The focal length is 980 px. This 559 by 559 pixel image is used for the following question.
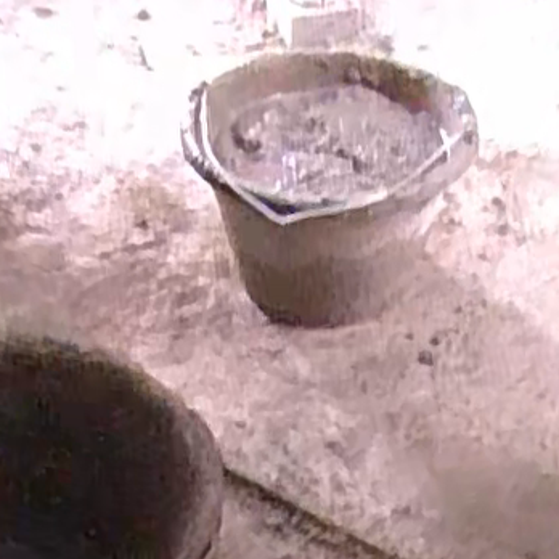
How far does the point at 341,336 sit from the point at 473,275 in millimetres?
146

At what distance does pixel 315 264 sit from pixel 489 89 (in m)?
0.604

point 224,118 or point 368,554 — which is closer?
point 368,554

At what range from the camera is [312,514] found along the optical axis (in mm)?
691

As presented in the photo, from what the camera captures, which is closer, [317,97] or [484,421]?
[484,421]

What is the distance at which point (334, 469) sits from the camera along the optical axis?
0.713 metres

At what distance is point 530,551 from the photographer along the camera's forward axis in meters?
0.653

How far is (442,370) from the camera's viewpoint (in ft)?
2.582

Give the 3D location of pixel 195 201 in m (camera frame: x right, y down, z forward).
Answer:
(-0.082, -0.076, 0.975)

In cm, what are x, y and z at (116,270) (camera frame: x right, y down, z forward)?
(-14.4, -0.7, 88.5)

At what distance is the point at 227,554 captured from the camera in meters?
0.679

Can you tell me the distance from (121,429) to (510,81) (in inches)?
33.34

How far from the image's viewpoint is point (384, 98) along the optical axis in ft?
2.865

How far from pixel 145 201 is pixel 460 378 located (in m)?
0.370

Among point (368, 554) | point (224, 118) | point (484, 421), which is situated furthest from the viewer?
point (224, 118)

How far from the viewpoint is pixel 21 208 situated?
38.17 inches

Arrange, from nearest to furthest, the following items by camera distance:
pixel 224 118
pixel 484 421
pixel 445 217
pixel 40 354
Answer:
1. pixel 40 354
2. pixel 484 421
3. pixel 224 118
4. pixel 445 217

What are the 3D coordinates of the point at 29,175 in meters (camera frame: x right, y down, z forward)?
(-0.248, -0.103, 1.005)

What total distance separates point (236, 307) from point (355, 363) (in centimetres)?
11.8

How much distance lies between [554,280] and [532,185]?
14.5 centimetres

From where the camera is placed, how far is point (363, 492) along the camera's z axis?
69.6 centimetres

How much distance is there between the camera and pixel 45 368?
572 mm

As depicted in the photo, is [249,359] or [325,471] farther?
[249,359]
